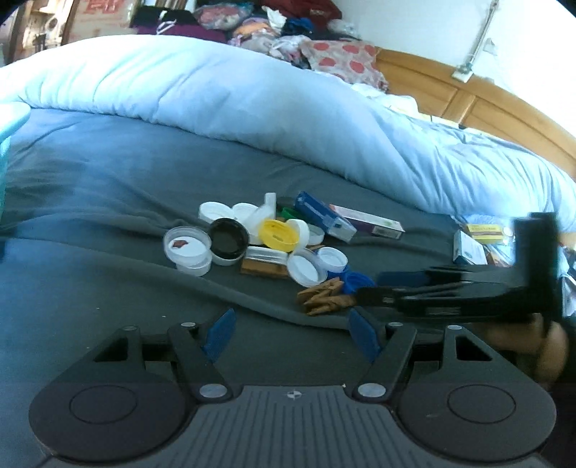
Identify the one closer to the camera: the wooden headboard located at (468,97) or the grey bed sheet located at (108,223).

the grey bed sheet

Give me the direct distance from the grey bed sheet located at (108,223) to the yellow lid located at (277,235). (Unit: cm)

about 16.8 centimetres

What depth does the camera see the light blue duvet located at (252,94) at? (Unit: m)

about 0.487 metres

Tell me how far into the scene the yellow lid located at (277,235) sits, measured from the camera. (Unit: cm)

about 26.5 centimetres

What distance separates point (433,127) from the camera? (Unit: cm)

about 71.9 centimetres

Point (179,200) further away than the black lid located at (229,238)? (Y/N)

Y

